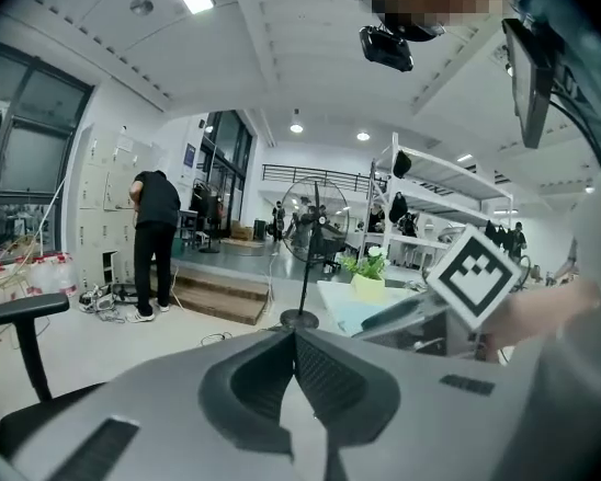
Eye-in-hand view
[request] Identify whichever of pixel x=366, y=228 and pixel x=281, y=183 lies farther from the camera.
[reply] pixel x=281, y=183
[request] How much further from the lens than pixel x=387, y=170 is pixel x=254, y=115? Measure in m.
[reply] around 3.23 m
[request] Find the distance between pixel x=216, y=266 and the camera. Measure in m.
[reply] around 2.14 m
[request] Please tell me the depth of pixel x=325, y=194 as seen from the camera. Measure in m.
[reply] around 1.49 m
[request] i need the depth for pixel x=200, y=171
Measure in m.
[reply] around 3.64 m
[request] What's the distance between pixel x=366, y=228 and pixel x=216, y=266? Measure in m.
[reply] around 2.05 m
